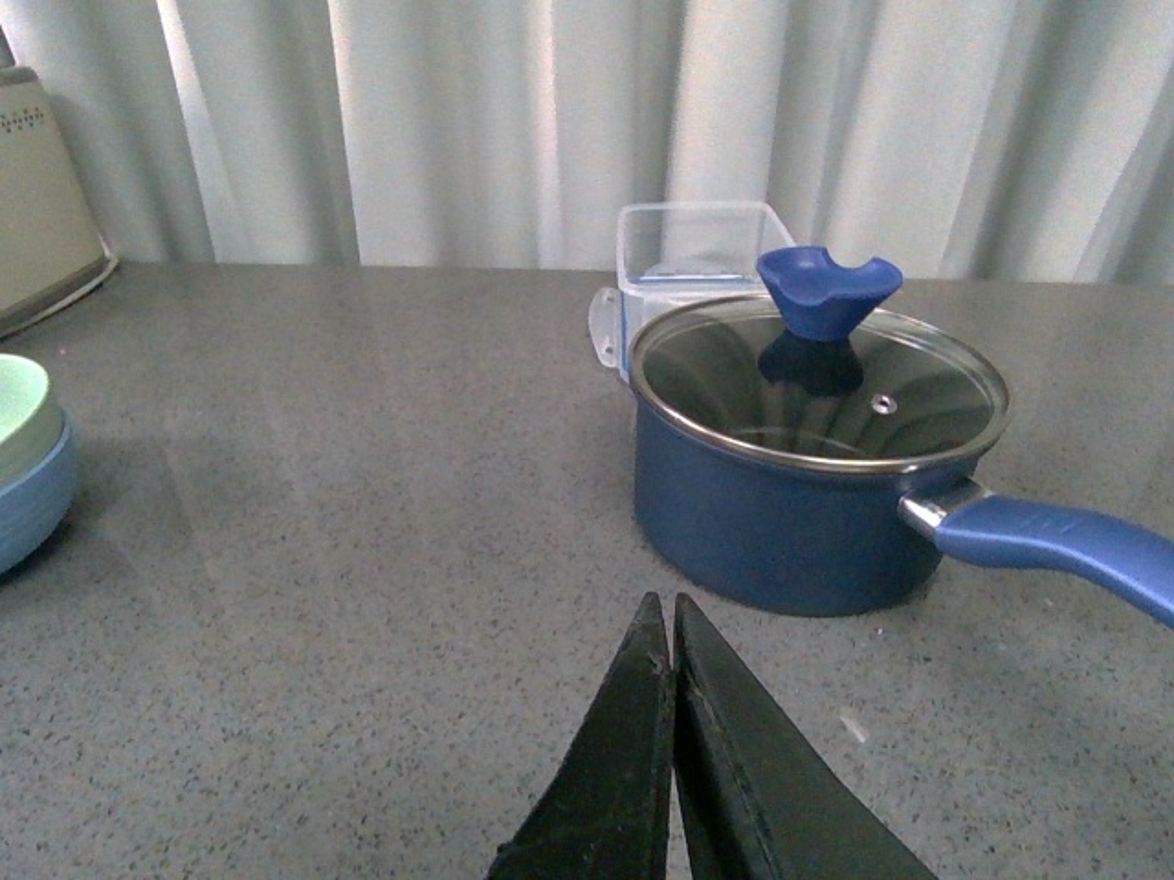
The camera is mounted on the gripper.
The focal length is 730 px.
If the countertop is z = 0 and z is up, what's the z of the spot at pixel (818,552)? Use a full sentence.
Relative to the countertop, the height of the spot at pixel (818,552) is 0.044 m.
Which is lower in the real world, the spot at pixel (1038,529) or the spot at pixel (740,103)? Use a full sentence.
The one that's lower is the spot at pixel (1038,529).
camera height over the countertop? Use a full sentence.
The lens's height over the countertop is 0.243 m.
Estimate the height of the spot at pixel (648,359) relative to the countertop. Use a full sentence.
Relative to the countertop, the height of the spot at pixel (648,359) is 0.090 m.
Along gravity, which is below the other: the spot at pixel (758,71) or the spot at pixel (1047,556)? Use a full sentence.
The one that's lower is the spot at pixel (1047,556).
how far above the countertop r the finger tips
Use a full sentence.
The tool tip's height over the countertop is 0.169 m.
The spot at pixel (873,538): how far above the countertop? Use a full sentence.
Relative to the countertop, the height of the spot at pixel (873,538) is 0.052 m.
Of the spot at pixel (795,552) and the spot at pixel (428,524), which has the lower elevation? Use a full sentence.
Of the spot at pixel (795,552) and the spot at pixel (428,524), the spot at pixel (428,524) is lower.
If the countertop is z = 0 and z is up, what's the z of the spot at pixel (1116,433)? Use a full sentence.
Relative to the countertop, the height of the spot at pixel (1116,433) is 0.000 m.
